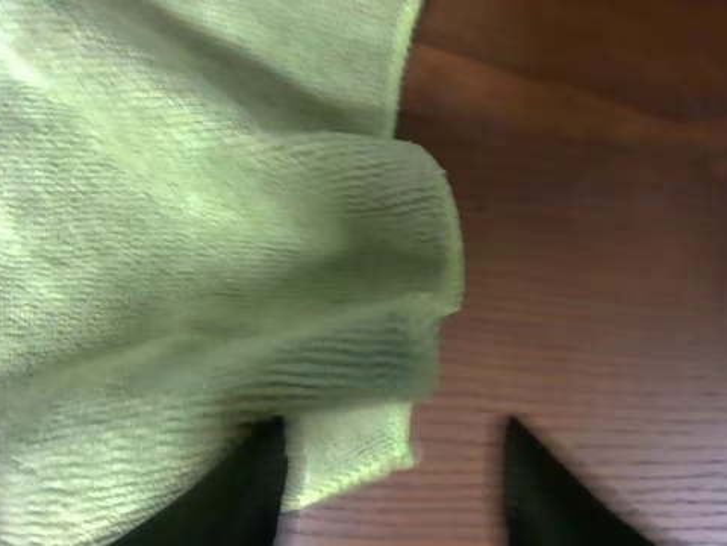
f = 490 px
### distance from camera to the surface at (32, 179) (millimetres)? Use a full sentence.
The distance from the camera to the surface at (32, 179) is 132 millimetres.

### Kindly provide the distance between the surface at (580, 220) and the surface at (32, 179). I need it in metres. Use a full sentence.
The distance of the surface at (580, 220) from the surface at (32, 179) is about 0.159 metres.

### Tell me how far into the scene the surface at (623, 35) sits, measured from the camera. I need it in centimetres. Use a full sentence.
In camera coordinates, the surface at (623, 35) has a depth of 15.0 centimetres.

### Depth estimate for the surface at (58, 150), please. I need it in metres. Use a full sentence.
Seen from the camera, the surface at (58, 150) lies at a depth of 0.132 metres.

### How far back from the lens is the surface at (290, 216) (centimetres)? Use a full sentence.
The camera sees the surface at (290, 216) at a depth of 13.4 centimetres.

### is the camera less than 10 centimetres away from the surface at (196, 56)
no

